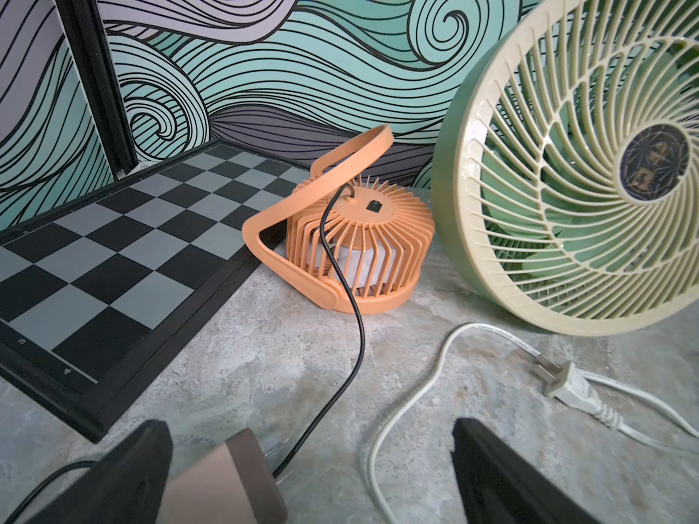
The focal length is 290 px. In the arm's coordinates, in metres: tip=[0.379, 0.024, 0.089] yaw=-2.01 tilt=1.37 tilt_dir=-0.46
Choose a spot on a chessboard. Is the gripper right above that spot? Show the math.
Chessboard: at (81, 297)
Spot straight below the gripper: (297, 509)
Offset right in the picture ≈ -0.139 m
Offset up in the picture ≈ 0.088 m
Picture right, in the arm's axes = (cos(yaw), sin(yaw)) = (cos(-2.01), sin(-2.01)) = (-0.425, -0.905)
Picture up, in the arm's axes = (-sin(yaw), cos(yaw)) = (0.905, -0.425)
Move = offset right × picture right + offset up × picture up = -0.139 × (-0.425, -0.905) + 0.088 × (0.905, -0.425) = (0.139, 0.088) m
Target = tip + move = (0.379, 0.024) + (0.139, 0.088) = (0.518, 0.112) m
Distance to move = √(0.139² + 0.088²) = 0.165 m
Lined up (within 0.02 m)? 0.165 ≥ 0.02, so no
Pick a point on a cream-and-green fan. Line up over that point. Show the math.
Cream-and-green fan: at (584, 180)
Spot straight below the gripper: (297, 509)
Offset right in the picture ≈ 0.173 m
Offset up in the picture ≈ 0.133 m
Picture right, in the arm's axes = (cos(yaw), sin(yaw)) = (cos(-2.01), sin(-2.01)) = (-0.425, -0.905)
Picture up, in the arm's axes = (-sin(yaw), cos(yaw)) = (0.905, -0.425)
Move = offset right × picture right + offset up × picture up = 0.173 × (-0.425, -0.905) + 0.133 × (0.905, -0.425) = (0.047, -0.213) m
Target = tip + move = (0.379, 0.024) + (0.047, -0.213) = (0.426, -0.189) m
Distance to move = √(0.047² + (-0.213)²) = 0.218 m
Lined up before moving (within 0.02 m)? 0.218 ≥ 0.02, so no
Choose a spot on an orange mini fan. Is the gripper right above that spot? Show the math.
Orange mini fan: at (381, 226)
Spot straight below the gripper: (297, 509)
Offset right in the picture ≈ 0.056 m
Offset up in the picture ≈ 0.149 m
Picture right, in the arm's axes = (cos(yaw), sin(yaw)) = (cos(-2.01), sin(-2.01)) = (-0.425, -0.905)
Picture up, in the arm's axes = (-sin(yaw), cos(yaw)) = (0.905, -0.425)
Move = offset right × picture right + offset up × picture up = 0.056 × (-0.425, -0.905) + 0.149 × (0.905, -0.425) = (0.111, -0.114) m
Target = tip + move = (0.379, 0.024) + (0.111, -0.114) = (0.490, -0.090) m
Distance to move = √(0.111² + (-0.114)²) = 0.159 m
Lined up (within 0.02 m)? 0.159 ≥ 0.02, so no
